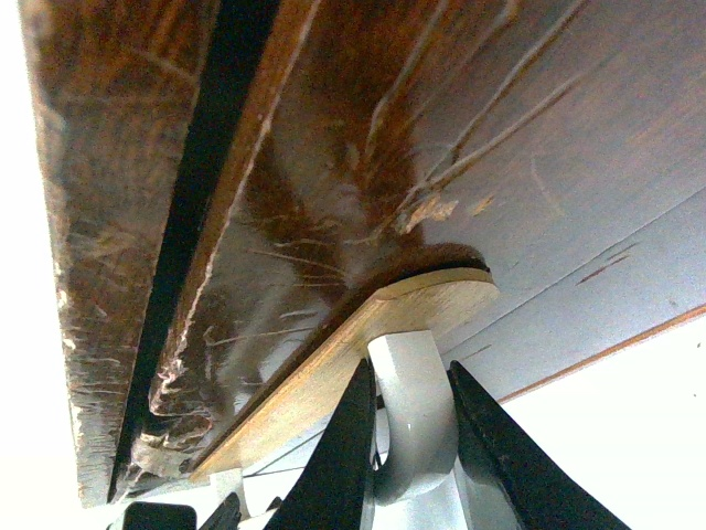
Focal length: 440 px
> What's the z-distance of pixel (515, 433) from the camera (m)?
0.073 meters
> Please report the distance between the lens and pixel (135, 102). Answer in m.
0.038 meters
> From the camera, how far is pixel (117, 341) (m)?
0.077 meters
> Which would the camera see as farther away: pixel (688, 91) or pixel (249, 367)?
pixel (249, 367)
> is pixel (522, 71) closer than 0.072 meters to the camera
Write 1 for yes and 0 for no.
1
